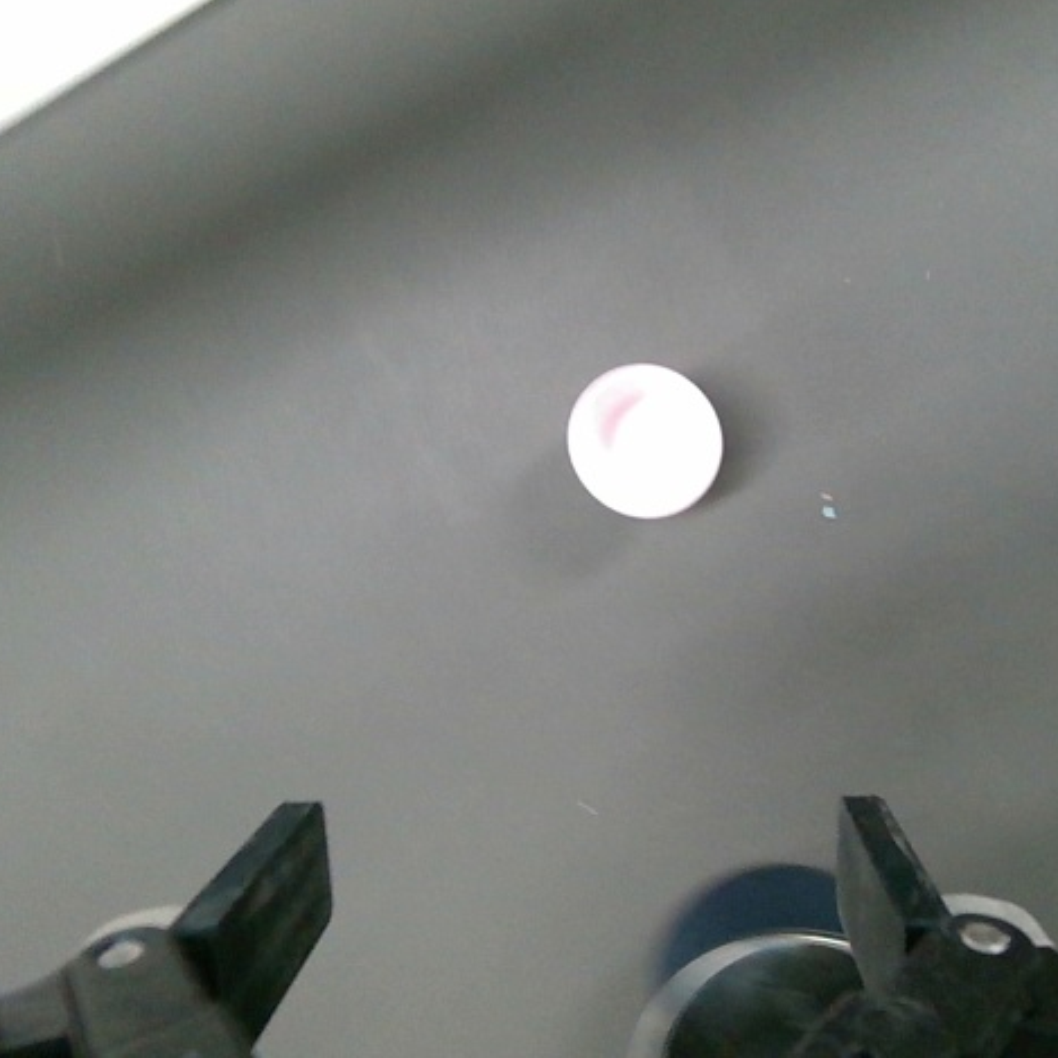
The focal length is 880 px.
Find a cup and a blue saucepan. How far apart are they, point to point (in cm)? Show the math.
Cup: pixel (644, 443), depth ≈ 48.9 cm
Blue saucepan: pixel (734, 914), depth ≈ 51.9 cm
Difference across the image ≈ 28.3 cm
Depth difference = 51.9 - 48.9 = 3.0 cm
Total distance = √(difference across the image² + depth difference²) = √(28.3² + 3.0²) = 28.5 cm
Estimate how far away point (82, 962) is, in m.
0.104
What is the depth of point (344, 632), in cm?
54.0
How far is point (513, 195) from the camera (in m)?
0.509
